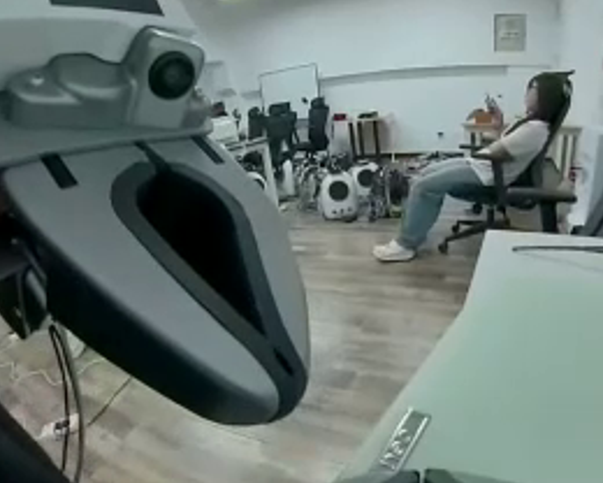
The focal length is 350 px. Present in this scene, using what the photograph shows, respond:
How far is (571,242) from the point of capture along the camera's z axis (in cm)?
35.1

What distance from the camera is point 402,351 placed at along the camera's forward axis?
134.2 cm

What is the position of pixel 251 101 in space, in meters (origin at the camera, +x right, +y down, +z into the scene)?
(-0.971, -2.512, 6.535)

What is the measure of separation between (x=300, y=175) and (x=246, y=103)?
318.5cm

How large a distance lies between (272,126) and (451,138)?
2692 millimetres

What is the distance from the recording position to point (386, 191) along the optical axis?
2960 millimetres

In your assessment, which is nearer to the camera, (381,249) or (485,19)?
(381,249)

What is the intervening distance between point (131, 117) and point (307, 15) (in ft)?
21.735

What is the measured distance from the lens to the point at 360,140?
19.027ft

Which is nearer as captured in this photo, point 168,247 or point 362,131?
point 168,247

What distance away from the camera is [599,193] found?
0.938m

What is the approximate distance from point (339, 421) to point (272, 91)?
5.952 m

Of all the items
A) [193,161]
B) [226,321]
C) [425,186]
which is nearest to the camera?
[226,321]

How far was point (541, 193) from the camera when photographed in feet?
3.313

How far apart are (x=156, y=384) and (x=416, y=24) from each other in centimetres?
604.1

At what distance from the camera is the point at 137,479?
1.048m

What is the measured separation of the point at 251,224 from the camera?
140 millimetres

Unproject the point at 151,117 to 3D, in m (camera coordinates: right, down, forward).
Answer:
(-0.056, -0.045, 0.132)

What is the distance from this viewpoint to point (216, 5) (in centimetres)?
614.8

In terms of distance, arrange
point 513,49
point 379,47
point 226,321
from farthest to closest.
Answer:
point 379,47 > point 513,49 > point 226,321

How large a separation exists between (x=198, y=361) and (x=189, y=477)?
1216 millimetres

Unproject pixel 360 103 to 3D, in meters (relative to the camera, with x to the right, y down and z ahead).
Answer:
(0.873, -2.299, 5.733)

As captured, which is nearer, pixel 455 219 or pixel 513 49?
pixel 455 219
